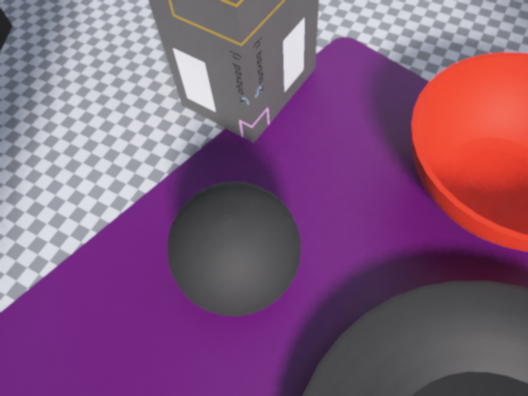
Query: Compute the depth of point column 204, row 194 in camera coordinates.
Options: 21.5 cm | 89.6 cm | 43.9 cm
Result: 21.5 cm
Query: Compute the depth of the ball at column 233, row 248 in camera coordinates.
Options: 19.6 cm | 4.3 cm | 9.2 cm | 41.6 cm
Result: 19.6 cm
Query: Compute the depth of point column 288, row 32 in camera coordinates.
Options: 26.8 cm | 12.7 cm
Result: 26.8 cm
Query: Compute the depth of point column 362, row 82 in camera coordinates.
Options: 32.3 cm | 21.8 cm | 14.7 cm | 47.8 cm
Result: 32.3 cm
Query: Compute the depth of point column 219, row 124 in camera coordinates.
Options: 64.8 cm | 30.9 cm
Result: 30.9 cm
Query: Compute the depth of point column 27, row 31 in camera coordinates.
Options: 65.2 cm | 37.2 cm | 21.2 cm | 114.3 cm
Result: 37.2 cm
